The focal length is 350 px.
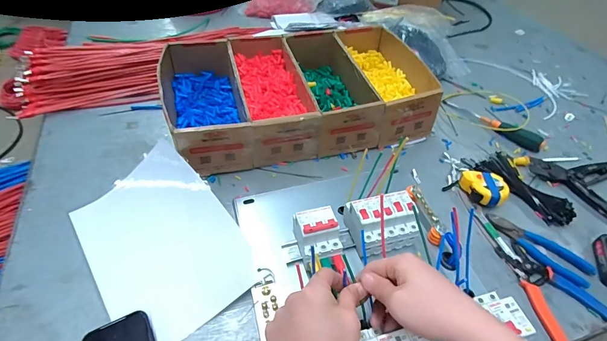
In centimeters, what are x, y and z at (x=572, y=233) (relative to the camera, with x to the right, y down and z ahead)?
(47.2, 11.1, 61.1)

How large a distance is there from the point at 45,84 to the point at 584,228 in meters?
1.14

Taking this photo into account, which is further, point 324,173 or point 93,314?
point 324,173

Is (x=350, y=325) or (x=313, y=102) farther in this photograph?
(x=313, y=102)

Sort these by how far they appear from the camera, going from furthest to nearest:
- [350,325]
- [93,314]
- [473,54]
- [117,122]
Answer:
[473,54] > [117,122] > [93,314] > [350,325]

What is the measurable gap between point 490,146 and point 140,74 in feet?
2.76

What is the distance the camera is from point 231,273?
51.8 cm

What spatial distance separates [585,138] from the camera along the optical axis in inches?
31.66

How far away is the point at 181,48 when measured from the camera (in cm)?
77.2

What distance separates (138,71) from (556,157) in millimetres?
989

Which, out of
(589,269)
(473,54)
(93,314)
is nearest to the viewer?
(93,314)

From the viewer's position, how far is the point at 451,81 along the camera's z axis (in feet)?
3.16

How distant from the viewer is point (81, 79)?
2.683ft

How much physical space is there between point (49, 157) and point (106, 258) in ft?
0.94

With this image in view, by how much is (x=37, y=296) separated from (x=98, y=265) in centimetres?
8.4

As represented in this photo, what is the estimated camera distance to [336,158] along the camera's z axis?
0.71m

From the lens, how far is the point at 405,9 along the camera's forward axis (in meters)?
1.17

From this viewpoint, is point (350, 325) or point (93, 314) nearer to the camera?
point (350, 325)

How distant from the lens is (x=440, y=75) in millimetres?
947

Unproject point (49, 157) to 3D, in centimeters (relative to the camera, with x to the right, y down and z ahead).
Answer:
(-49.2, -2.5, 67.3)

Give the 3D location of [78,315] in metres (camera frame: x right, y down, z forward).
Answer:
(-0.310, 0.200, 0.480)

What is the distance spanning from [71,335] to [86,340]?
0.145 ft

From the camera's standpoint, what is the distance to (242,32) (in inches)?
41.81
